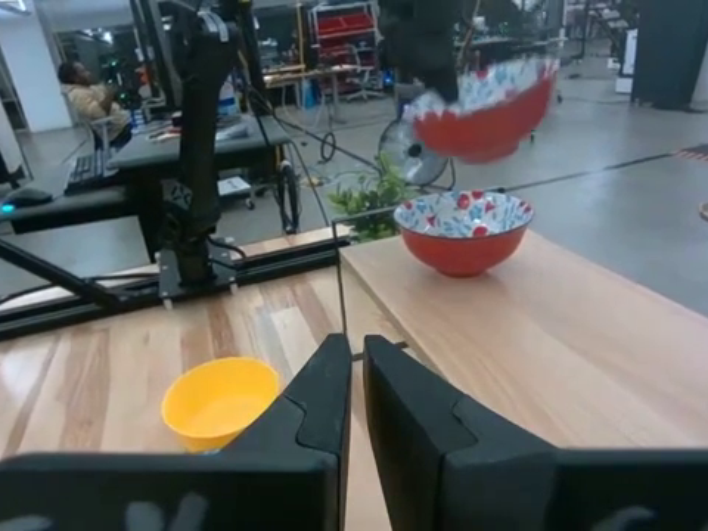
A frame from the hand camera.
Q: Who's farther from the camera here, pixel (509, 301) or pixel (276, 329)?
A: pixel (276, 329)
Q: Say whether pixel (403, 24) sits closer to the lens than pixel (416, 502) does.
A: no
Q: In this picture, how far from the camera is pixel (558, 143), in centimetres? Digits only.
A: 484.2
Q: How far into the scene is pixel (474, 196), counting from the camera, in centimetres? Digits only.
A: 47.5
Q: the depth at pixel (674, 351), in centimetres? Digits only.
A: 32.9
